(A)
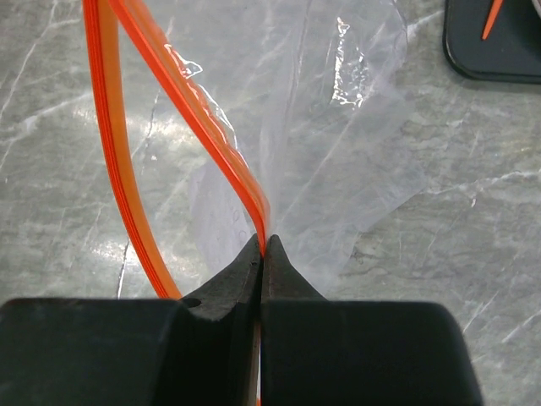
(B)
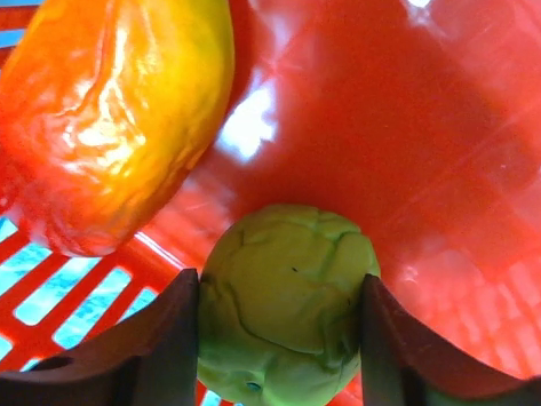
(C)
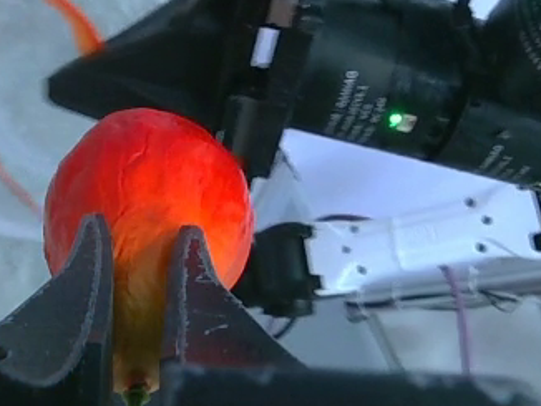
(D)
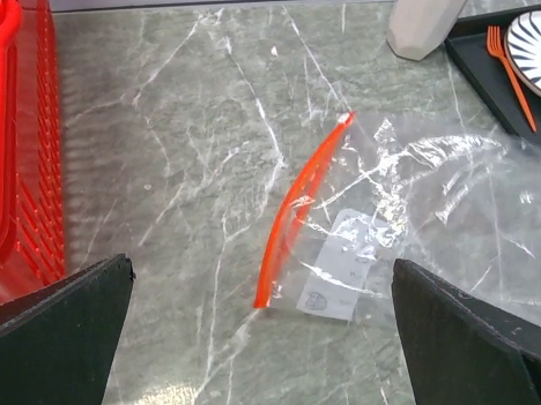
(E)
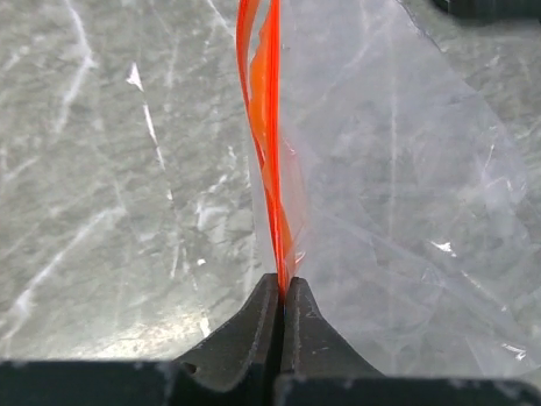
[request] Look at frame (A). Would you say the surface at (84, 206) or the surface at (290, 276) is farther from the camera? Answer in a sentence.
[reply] The surface at (84, 206) is further away.
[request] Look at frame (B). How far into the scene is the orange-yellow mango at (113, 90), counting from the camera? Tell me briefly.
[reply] Looks like 11.5 cm.
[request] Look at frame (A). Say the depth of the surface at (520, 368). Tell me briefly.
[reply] Looks like 35.8 cm.
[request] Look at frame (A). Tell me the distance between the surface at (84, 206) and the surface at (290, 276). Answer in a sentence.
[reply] It comes to 29.7 cm.
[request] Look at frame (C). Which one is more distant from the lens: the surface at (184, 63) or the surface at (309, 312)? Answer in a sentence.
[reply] I'd go with the surface at (309, 312).
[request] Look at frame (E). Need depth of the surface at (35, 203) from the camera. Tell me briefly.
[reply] Depth: 34.2 cm.
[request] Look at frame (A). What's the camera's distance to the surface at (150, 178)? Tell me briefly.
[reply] 32.4 cm or so.
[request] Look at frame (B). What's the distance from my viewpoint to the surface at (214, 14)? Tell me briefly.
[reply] Close to 11.8 cm.
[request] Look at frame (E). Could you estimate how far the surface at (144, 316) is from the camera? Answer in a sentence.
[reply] The depth is 31.5 cm.
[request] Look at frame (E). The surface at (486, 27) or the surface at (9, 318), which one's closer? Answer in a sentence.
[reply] It's the surface at (9, 318).
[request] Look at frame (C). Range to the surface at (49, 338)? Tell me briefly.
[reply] Around 7.9 cm.
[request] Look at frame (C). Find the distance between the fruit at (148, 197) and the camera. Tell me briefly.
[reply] Depth: 13.3 cm.
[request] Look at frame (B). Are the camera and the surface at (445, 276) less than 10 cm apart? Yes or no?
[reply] no
